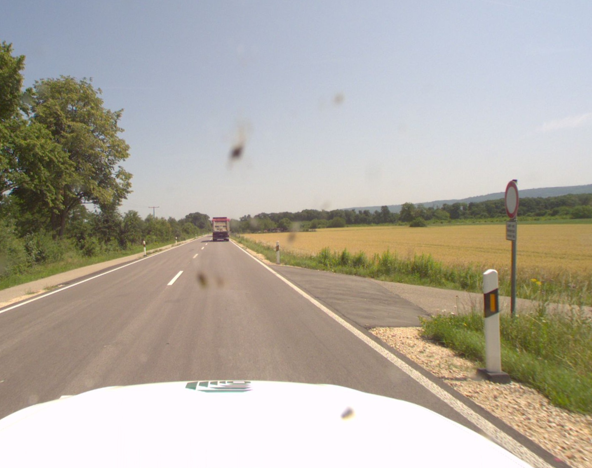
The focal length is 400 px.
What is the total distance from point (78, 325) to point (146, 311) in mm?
1287

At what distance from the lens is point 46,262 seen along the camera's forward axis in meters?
20.5

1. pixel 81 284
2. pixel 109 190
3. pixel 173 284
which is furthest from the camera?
pixel 109 190

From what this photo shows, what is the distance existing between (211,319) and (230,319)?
0.33 meters

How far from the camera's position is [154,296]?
9.05 m

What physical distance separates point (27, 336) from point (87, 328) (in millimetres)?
917

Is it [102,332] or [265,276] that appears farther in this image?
[265,276]

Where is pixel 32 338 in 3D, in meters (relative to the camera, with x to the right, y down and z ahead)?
(-4.00, 1.58, 5.44)

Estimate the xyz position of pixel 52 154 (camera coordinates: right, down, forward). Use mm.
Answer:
(-16521, -5320, 24364)

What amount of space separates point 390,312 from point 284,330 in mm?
2949

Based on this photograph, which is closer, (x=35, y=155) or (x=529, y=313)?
(x=529, y=313)

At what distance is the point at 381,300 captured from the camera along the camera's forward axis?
10.1 meters

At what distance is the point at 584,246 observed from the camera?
32.3 meters

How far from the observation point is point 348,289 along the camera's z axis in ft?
37.1

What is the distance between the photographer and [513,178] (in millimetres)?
7102

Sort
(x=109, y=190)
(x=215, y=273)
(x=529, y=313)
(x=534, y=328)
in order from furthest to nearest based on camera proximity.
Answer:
(x=109, y=190)
(x=215, y=273)
(x=529, y=313)
(x=534, y=328)

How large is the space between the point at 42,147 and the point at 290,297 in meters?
18.9

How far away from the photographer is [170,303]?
819cm

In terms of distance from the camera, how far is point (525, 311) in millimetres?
7168

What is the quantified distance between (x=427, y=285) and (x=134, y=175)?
1199 inches

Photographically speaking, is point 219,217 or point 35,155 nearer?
point 35,155

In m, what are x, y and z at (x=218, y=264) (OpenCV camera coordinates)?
(-3.56, 1.38, 17.77)

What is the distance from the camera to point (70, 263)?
72.4 ft
